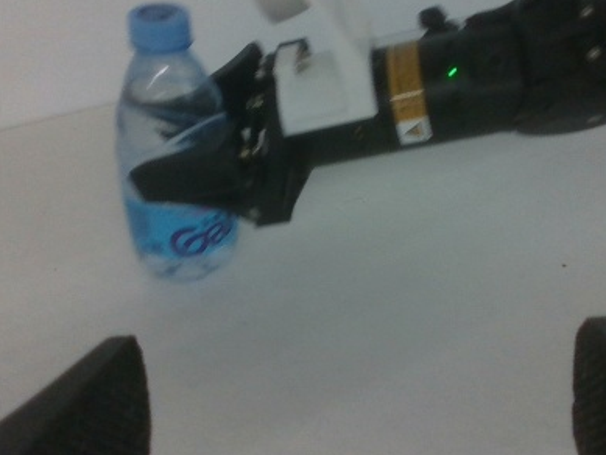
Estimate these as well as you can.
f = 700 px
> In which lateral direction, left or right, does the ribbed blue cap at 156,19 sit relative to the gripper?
Confirmed: left.
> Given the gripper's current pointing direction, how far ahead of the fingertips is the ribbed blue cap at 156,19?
25.9 cm from the fingertips.
